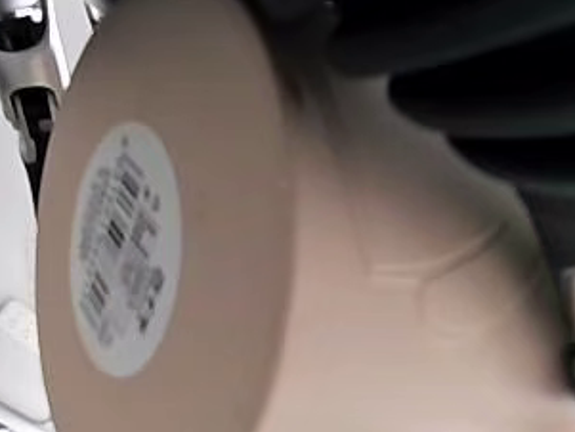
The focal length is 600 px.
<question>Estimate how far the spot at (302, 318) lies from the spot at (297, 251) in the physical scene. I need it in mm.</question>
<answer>about 9 mm</answer>
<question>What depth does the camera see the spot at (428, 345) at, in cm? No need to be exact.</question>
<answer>about 9 cm</answer>
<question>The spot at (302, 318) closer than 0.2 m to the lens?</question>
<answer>yes</answer>
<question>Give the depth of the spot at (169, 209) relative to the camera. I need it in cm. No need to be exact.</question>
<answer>about 9 cm</answer>
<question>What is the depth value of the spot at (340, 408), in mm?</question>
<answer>about 82 mm</answer>
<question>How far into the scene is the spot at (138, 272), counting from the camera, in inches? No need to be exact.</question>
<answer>about 4 in</answer>
